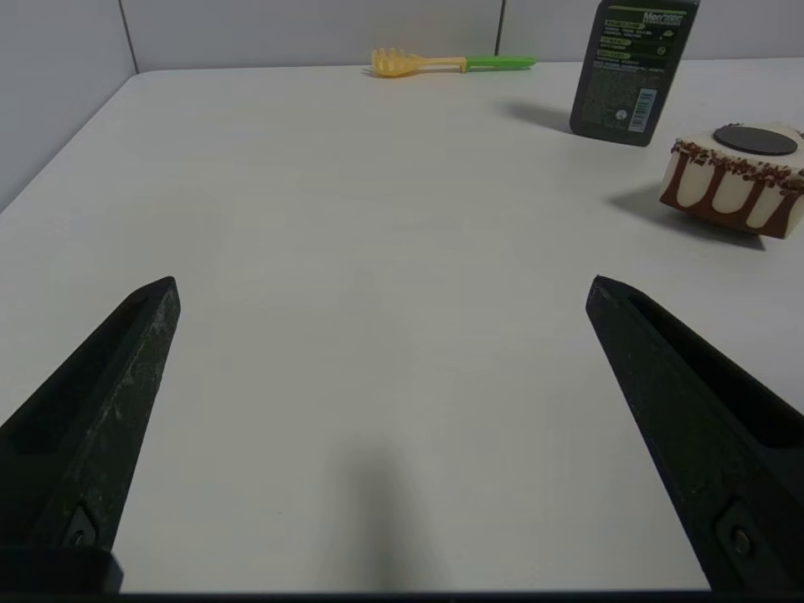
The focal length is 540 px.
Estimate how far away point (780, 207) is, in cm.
31.2
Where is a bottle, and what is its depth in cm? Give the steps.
Pixel: (638, 38)
Opposite edges: (585, 54), (673, 76)
Size in pixels = √((673 − 585)² + (76 − 54)²) = 91 px
Physical size ≈ 6.7 cm
Depth = focal length × physical size / size in pixels = 540 × 6.7 / 91 = 39.8 cm
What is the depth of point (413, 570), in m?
0.20
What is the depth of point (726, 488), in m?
0.09
